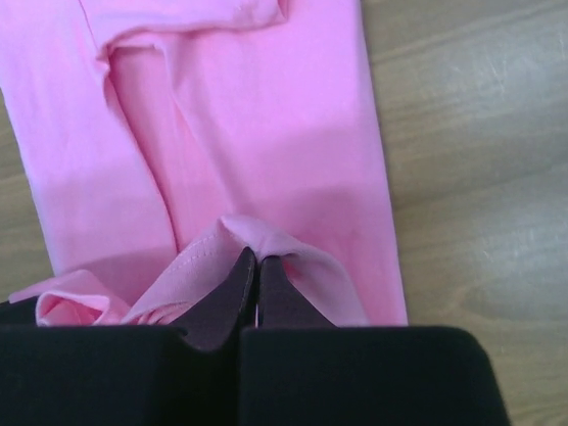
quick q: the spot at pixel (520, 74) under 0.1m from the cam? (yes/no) No.
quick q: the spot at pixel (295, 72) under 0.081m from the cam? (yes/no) No.
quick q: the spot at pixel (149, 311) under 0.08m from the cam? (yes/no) No.
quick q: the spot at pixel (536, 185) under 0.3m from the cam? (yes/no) Yes.
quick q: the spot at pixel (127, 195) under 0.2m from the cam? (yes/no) No.
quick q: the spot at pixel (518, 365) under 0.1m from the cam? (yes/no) No.
